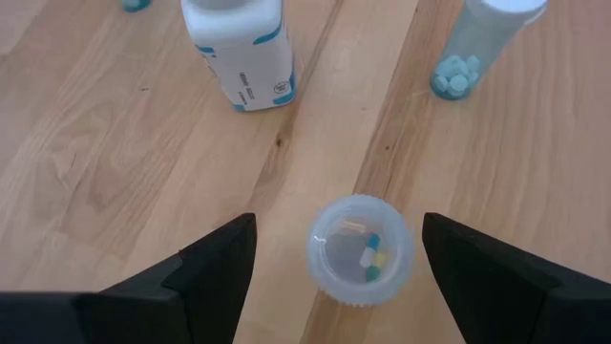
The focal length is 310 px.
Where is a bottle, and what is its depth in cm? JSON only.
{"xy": [236, 29], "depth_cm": 10.9}
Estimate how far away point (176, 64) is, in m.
0.181
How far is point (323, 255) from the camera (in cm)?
9.2
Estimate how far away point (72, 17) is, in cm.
19.6
